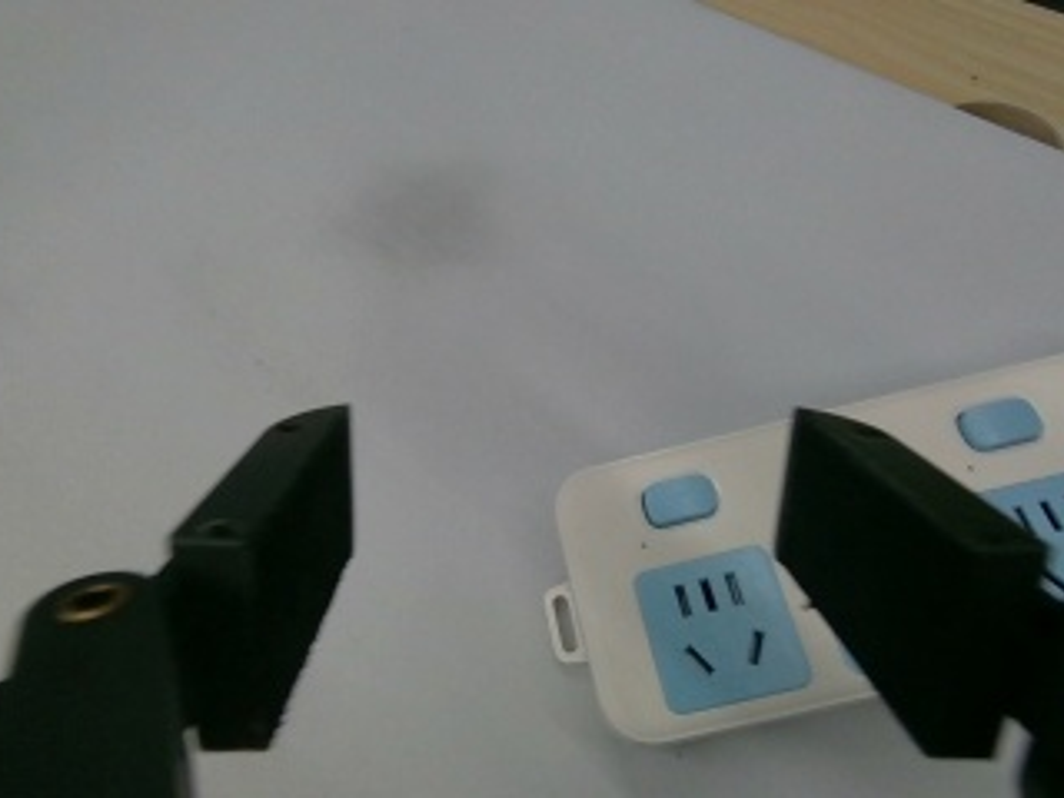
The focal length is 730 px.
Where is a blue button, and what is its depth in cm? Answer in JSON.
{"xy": [995, 423], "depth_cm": 18.4}
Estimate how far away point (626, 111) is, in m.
0.29
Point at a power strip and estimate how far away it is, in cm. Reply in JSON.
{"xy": [1062, 433], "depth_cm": 18.1}
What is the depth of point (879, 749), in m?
0.18
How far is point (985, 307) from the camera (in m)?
0.23
